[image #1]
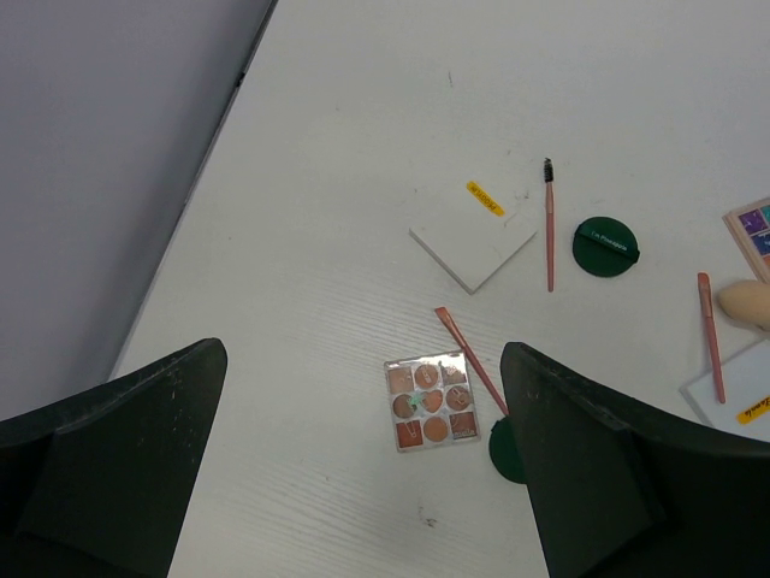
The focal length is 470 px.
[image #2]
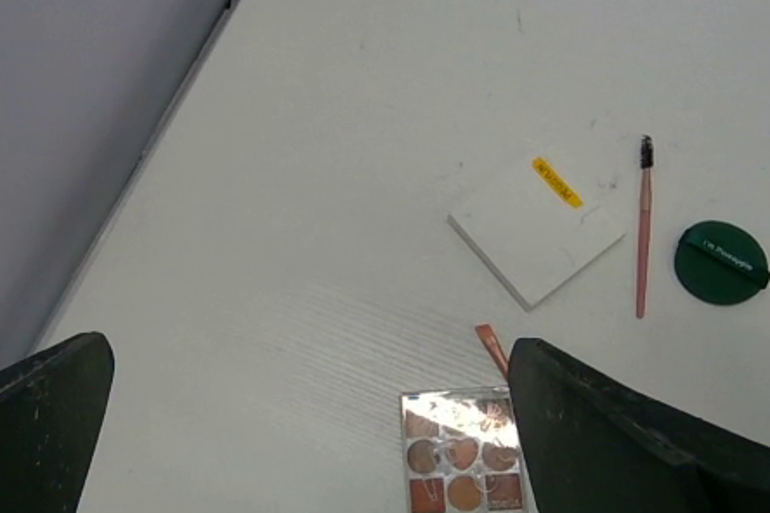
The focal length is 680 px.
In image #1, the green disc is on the right.
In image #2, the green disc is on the right.
